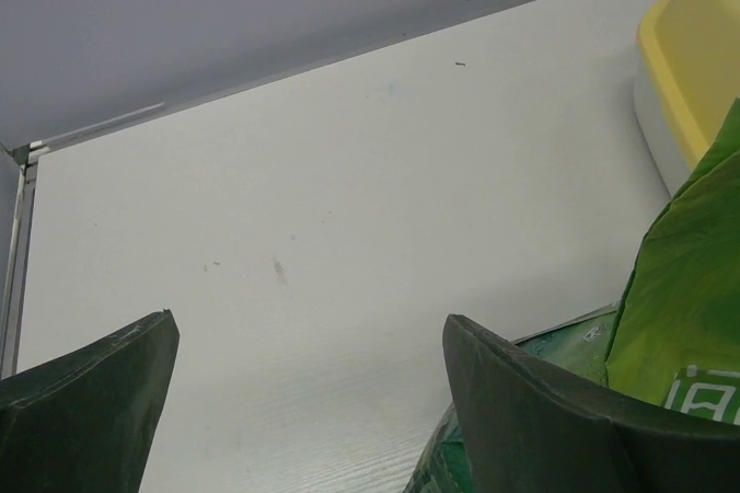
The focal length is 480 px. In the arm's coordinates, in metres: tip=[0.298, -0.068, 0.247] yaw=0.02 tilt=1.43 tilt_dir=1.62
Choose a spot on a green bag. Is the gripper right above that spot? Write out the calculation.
Green bag: at (695, 358)
Going straight down, the gripper lands at: (376, 456)
Error right in the image ≈ 0.135 m
Error up in the image ≈ 0.001 m
Image right, in the arm's axes = (cos(yaw), sin(yaw)) = (cos(0.02), sin(0.02)) = (1.000, 0.020)
Image up, in the arm's axes = (-sin(yaw), cos(yaw)) = (-0.020, 1.000)
Move = error right × image right + error up × image up = 0.135 × (1.000, 0.020) + 0.001 × (-0.020, 1.000) = (0.135, 0.004) m
New position = tip + move = (0.298, -0.068) + (0.135, 0.004) = (0.433, -0.064) m
Length of the move = √(0.135² + 0.004²) = 0.135 m
Lined up (within 0.02 m)? 0.135 ≥ 0.02, so no
